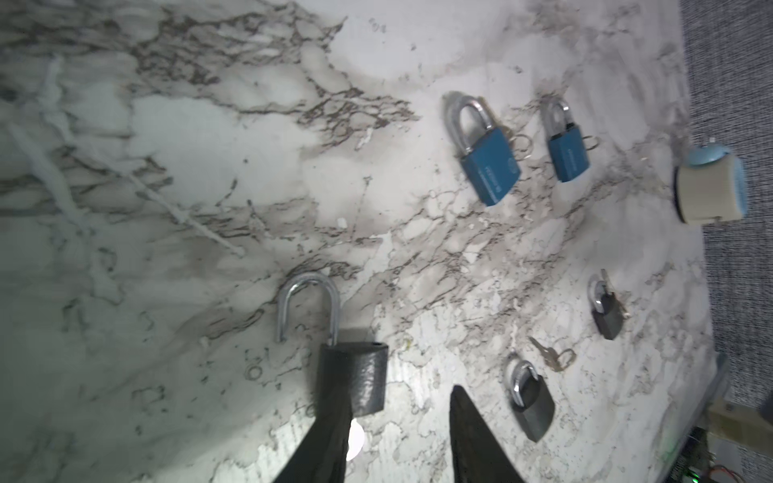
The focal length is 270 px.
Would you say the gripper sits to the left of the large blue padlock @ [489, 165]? Yes
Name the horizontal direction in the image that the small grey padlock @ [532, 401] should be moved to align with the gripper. left
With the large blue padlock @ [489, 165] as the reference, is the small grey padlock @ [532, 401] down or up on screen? down
